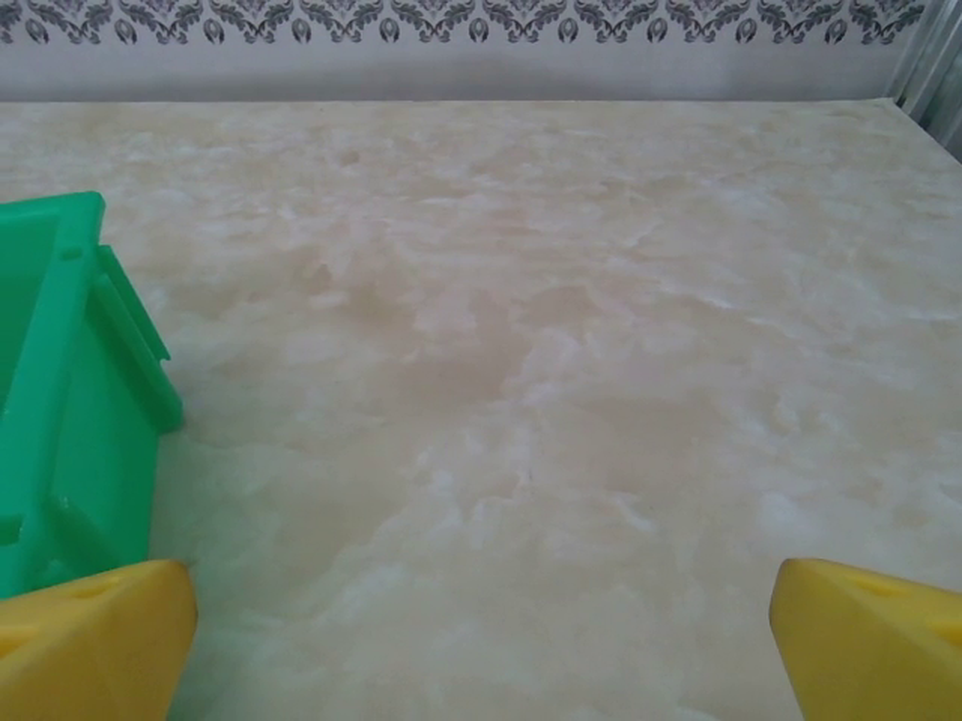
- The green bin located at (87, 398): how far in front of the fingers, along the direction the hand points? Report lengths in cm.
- 7.2 cm
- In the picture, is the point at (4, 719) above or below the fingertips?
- below
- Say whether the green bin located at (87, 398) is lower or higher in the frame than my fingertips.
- higher
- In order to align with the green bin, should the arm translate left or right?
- left
